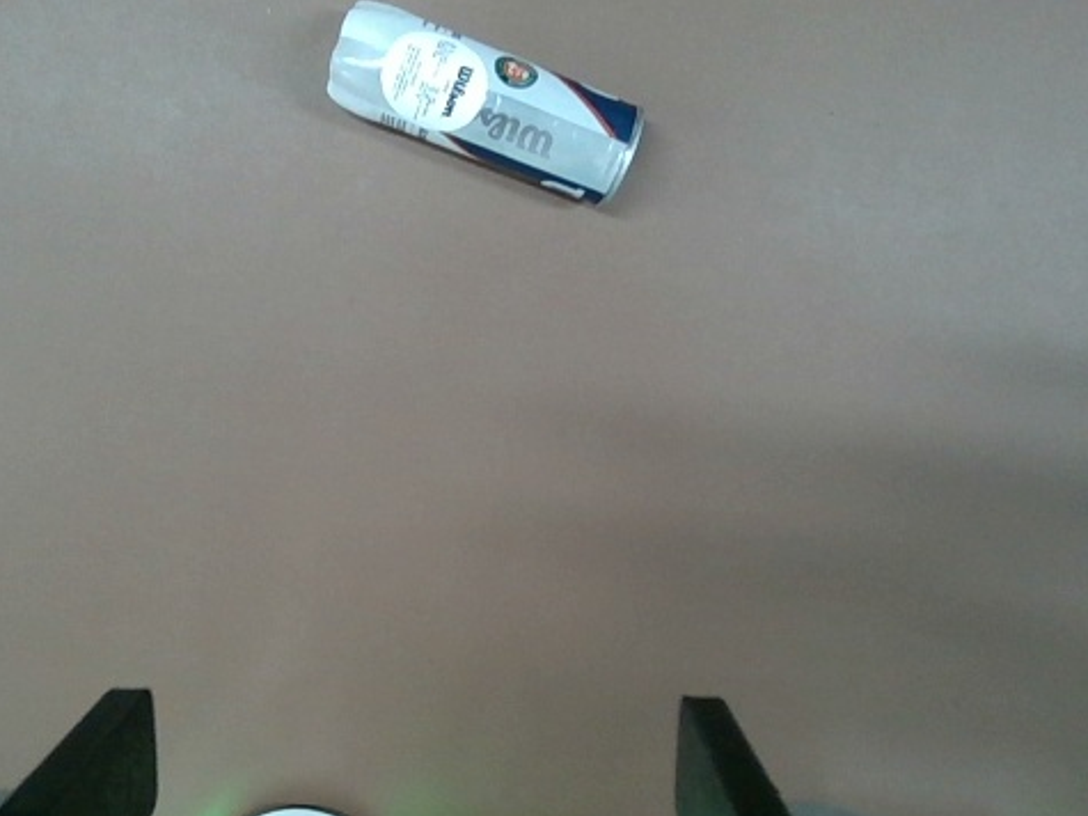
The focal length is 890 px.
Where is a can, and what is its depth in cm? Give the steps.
Pixel: (408, 74)
Edges: (338, 45), (629, 162)
Size in pixels = sqrt((629 - 338)**2 + (162 - 45)**2) = 314 px
True size ~ 20.8 cm
Distance = focal length * true size / size in pixels = 890 * 20.8 / 314 = 59.0 cm
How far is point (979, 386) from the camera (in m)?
0.723
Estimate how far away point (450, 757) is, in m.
0.765
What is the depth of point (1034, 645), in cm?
77.5
